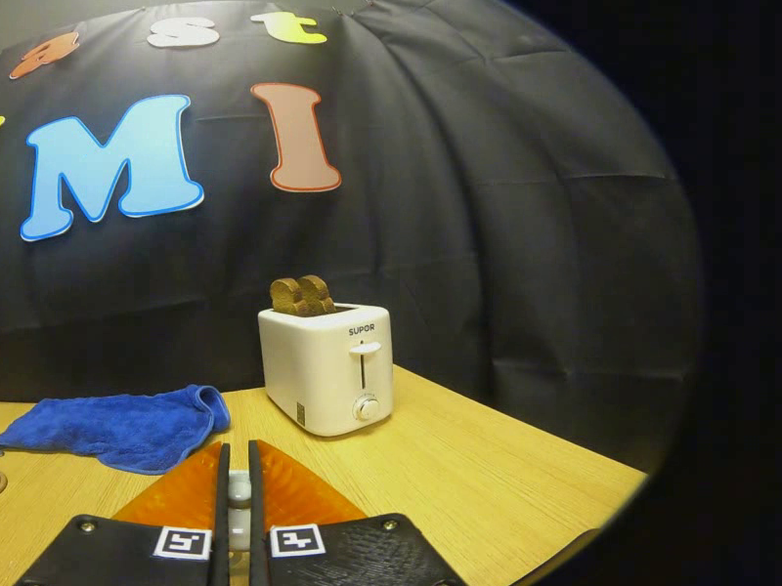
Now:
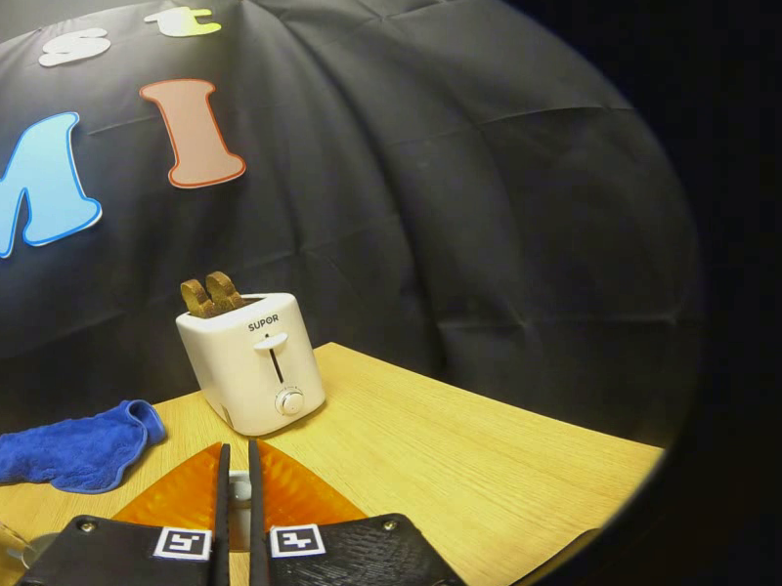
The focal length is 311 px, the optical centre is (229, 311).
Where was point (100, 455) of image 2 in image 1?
[159, 435]
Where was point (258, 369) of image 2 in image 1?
[347, 372]
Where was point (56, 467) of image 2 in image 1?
[108, 441]
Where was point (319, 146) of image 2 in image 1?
[412, 173]
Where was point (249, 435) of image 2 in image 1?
[319, 434]
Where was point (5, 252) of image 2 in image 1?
[96, 217]
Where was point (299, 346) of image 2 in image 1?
[385, 357]
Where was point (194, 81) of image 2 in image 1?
[302, 88]
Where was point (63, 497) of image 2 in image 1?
[111, 474]
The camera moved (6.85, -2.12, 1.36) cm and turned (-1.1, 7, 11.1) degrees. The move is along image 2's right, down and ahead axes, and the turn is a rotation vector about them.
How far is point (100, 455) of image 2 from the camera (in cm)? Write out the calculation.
Match in image 1: (159, 435)
Lens distortion: too large to triangulate
Estimated depth ≈ 33.0 cm
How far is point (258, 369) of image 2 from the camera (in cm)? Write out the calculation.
Match in image 1: (347, 372)
Lens distortion: too large to triangulate
Estimated depth ≈ 31.0 cm
